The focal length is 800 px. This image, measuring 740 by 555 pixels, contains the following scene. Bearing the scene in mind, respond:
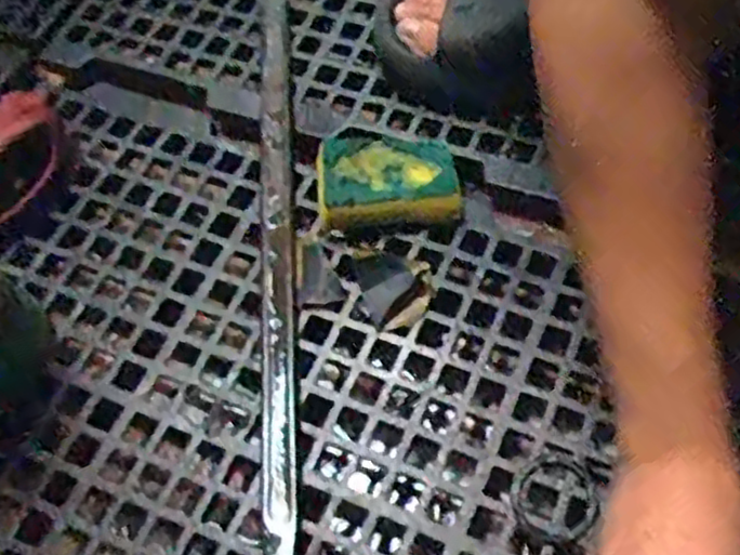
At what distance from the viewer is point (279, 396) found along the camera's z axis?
517mm

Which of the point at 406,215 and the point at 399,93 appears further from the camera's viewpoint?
the point at 399,93

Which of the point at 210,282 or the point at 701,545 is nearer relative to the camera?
the point at 701,545

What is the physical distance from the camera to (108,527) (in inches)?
19.50

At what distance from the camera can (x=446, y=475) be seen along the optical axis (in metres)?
0.482

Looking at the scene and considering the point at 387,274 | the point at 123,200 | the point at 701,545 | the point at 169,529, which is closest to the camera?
the point at 701,545

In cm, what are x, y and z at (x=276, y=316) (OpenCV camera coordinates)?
(-6.2, 2.6, 54.2)

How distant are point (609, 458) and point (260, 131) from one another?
0.349 meters

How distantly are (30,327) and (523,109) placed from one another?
0.376m

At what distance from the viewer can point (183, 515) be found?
1.621 feet

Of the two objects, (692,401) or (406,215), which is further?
(406,215)

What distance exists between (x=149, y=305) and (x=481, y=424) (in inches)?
9.50

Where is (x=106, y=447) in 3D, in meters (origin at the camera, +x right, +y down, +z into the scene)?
(-0.163, 0.105, 0.519)

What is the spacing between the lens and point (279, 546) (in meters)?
0.476

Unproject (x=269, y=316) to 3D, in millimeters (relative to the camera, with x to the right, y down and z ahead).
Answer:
(-66, 26, 544)

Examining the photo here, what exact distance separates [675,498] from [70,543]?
0.346 m

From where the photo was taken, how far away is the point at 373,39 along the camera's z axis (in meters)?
0.649

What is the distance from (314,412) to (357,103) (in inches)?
9.89

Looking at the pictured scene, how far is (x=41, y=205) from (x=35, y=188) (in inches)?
0.50

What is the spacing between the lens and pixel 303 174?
0.592 m

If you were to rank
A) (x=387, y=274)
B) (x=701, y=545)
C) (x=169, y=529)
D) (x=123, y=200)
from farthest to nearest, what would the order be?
(x=123, y=200) → (x=387, y=274) → (x=169, y=529) → (x=701, y=545)

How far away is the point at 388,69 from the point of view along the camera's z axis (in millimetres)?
634

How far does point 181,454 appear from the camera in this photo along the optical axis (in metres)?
0.514
